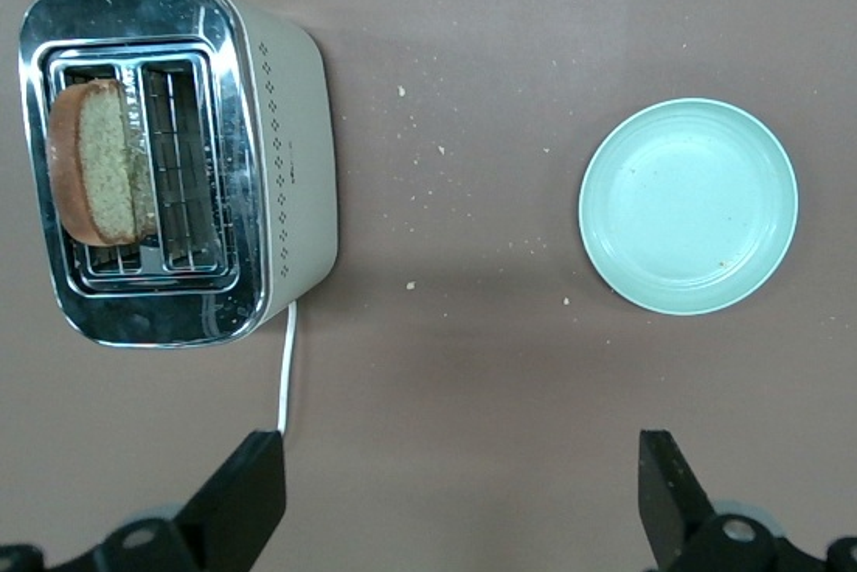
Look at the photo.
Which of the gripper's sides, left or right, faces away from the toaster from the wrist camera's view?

right

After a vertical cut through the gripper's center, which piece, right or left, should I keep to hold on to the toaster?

left

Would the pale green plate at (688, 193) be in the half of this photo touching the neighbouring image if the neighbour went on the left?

no

